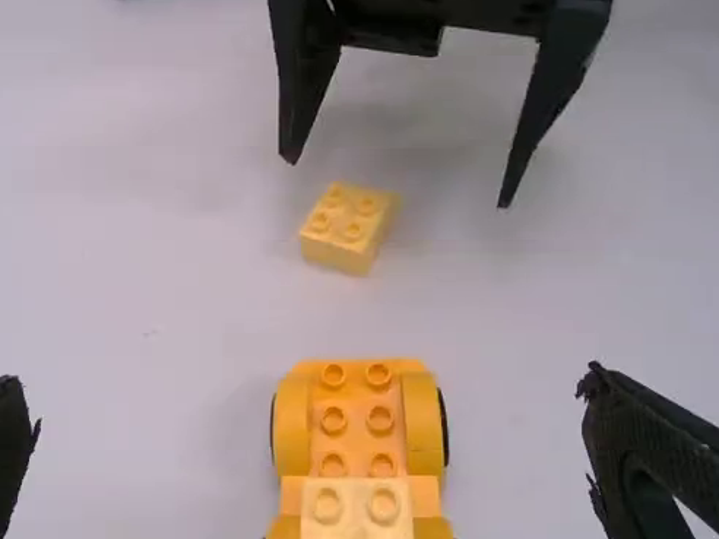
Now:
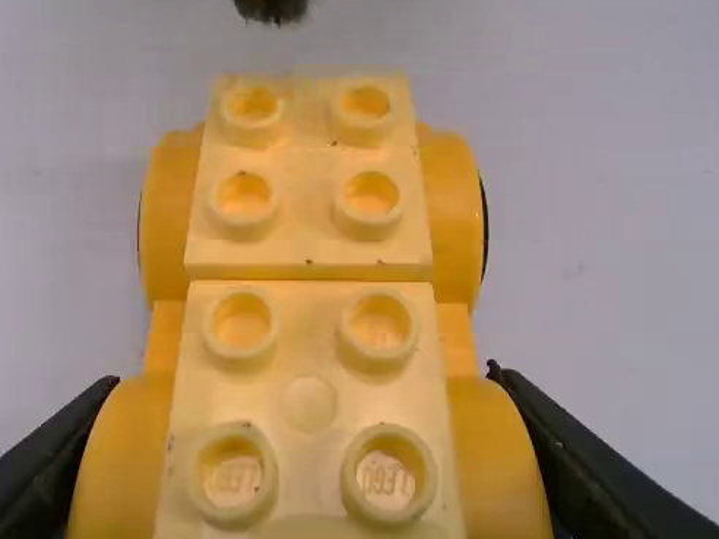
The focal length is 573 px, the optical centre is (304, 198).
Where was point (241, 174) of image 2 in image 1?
[329, 409]
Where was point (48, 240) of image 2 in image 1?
[224, 416]
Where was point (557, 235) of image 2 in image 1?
[509, 402]
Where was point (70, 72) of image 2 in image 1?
[220, 303]
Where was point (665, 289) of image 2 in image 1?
[571, 435]
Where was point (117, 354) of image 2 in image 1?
[270, 483]
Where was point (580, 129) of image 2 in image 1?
[527, 328]
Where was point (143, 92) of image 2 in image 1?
[264, 316]
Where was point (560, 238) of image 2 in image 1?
[511, 404]
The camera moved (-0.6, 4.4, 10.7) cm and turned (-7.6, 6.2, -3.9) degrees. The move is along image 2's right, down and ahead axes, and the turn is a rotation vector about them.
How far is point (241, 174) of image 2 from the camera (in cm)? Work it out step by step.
In image 1: (329, 409)
Lens distortion: small
With the camera's turn undone = (329, 409) rotated by (7.6, -6.2, 3.9) degrees = (256, 326)
Parallax in y = 326 − 174 = 152 px
Pixels from centre = 326 − 198 = 128 px
Depth = (focal length × move down − pixels from centre × move ahead) ÷ parallax = (573 × 4.4 − 128 × 10.7) ÷ 152 = (2521.2 − 1369.6) ÷ 152 = 1151.6 ÷ 152 = 7.6 cm
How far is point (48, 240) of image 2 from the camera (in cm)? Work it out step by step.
In image 1: (224, 416)
Lens distortion: small
With the camera's turn undone = (224, 416) rotated by (7.6, -6.2, 3.9) degrees = (152, 329)
Parallax in x = 152 − 48 = 104 px
Pixels from centre = 152 − 304 = -152 px
Depth = (focal length × move right − pixels from centre × move ahead) ÷ parallax = (573 × (-0.6) − (-152) × 10.7) ÷ 104 = (-343.8 − (-1626.4)) ÷ 104 = 1282.6 ÷ 104 = 12.3 cm
